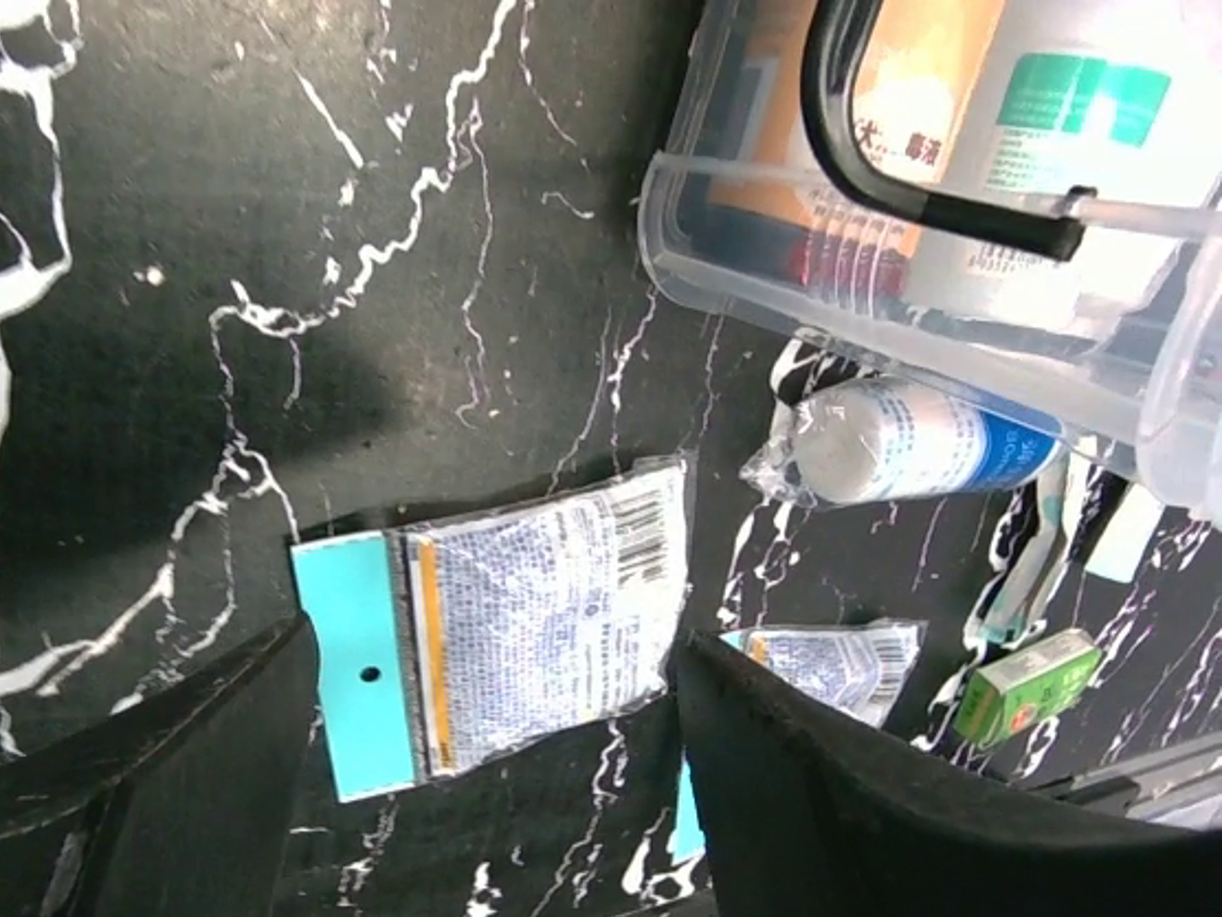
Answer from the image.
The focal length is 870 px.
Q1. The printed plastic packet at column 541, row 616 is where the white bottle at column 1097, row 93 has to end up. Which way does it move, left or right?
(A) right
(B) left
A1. (B)

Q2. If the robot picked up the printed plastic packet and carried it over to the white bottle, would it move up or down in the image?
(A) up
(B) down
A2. (A)

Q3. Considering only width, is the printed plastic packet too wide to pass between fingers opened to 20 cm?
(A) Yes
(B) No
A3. (B)

